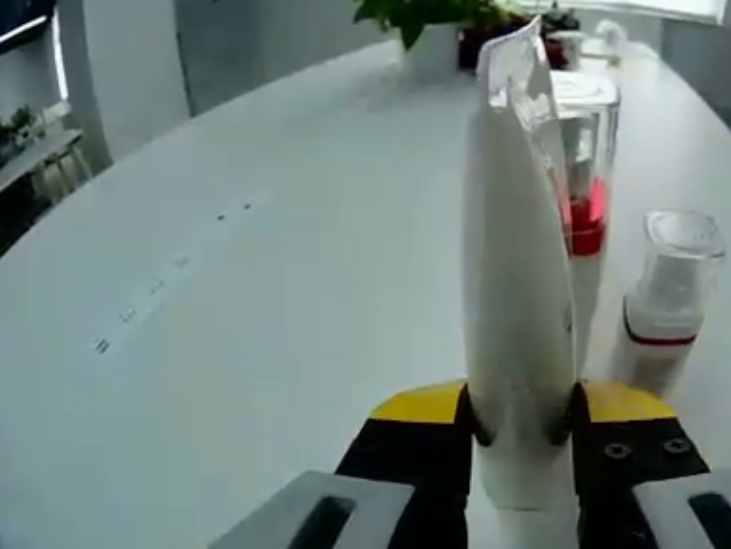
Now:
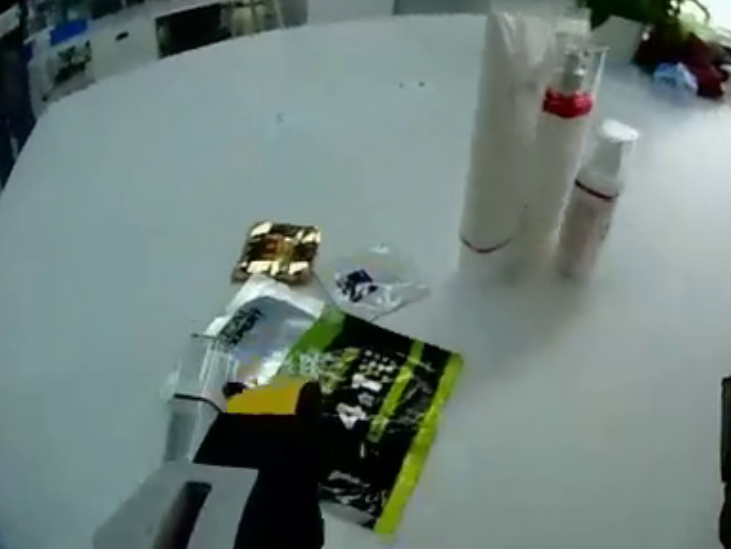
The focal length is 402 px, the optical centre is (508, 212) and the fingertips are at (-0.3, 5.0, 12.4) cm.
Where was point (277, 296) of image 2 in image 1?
out of view
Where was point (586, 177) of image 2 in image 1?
[650, 328]
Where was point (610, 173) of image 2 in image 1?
[677, 306]
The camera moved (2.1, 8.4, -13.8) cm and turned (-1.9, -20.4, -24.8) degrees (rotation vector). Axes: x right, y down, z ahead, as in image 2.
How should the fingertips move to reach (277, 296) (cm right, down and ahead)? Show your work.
In image 1: out of view, so can't triangulate
Depth by eye ≈ 23.2 cm
Right of the camera ≈ -15.4 cm
Down from the camera ≈ 5.6 cm
From the fingertips = (right, down, depth) - fingertips = (-15.4, 5.6, 23.2) - (-0.3, 5.0, 12.4) = (-15.1, 0.6, 10.8) cm
Between the fingers? no
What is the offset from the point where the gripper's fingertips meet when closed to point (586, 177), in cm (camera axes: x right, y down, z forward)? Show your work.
In image 1: (650, 328)
Lens distortion: small
Corrected for the turn = (650, 328) rotated by (1.9, 20.4, 24.8) degrees = (757, 426)
Disparity in y = 426 - 177 = 249 px
Pixels from centre = 426 - 212 = 214 px
Depth = (focal length * move down - pixels from centre * move ahead) / disparity = (402 * 8.4 - 214 * (-13.8)) / 249 = (3376.8 - (-2953.2)) / 249 = 6330 / 249 = 25.4 cm
Right of the camera = (x - centre x) * depth / focal length = (586 - 508) * 25.4 / 402 = 4.9 cm
Down from the camera = (y - centre y) * depth / focal length = (177 - 212) * 25.4 / 402 = -2.2 cm
From the fingertips = (right, down, depth) - fingertips = (4.9, -2.2, 25.4) - (-0.3, 5.0, 12.4) = (5.2, -7.2, 13.0) cm
Between the fingers? no
